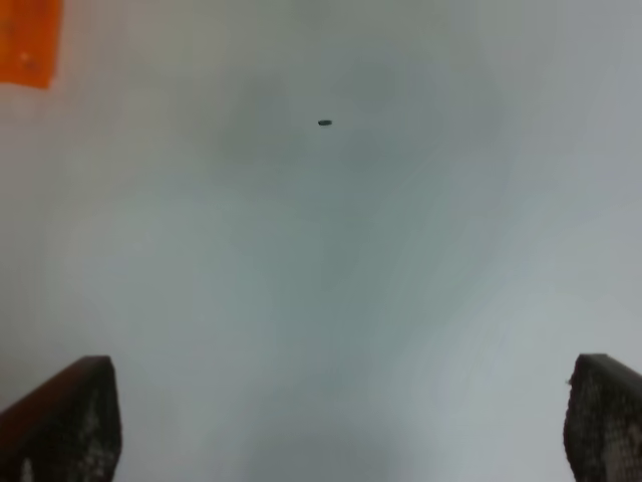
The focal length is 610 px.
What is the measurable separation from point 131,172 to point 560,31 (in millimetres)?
265

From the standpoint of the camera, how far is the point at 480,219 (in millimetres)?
366

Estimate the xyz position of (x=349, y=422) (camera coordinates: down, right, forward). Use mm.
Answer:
(111, 16, 379)

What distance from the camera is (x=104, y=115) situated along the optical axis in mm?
371

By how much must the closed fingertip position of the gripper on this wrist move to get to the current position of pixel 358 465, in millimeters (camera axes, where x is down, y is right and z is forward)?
(108, 19, 260)

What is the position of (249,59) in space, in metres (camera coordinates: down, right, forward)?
(-0.108, -0.044, 0.364)

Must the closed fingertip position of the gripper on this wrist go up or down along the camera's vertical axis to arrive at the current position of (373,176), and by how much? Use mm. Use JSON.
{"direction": "up", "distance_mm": 69}

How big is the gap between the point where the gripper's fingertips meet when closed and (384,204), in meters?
0.256

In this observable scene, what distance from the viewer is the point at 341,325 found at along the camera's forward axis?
14.78 inches

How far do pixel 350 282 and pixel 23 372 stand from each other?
0.212m

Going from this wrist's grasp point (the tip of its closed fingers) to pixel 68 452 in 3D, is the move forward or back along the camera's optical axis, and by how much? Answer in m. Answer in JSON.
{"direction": "back", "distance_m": 0.021}

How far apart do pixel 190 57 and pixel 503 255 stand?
0.221 meters

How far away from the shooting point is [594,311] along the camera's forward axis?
368 mm

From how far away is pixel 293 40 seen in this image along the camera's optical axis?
361 mm

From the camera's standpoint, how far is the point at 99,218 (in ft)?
1.235

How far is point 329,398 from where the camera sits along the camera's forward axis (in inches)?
14.90

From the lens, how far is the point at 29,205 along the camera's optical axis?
1.239ft

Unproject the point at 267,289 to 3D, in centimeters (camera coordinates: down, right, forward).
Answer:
(2.9, -3.4, 37.6)

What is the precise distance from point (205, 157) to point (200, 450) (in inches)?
7.15

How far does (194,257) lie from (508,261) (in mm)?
190

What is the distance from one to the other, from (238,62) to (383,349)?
0.194 metres

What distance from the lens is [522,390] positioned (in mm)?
373
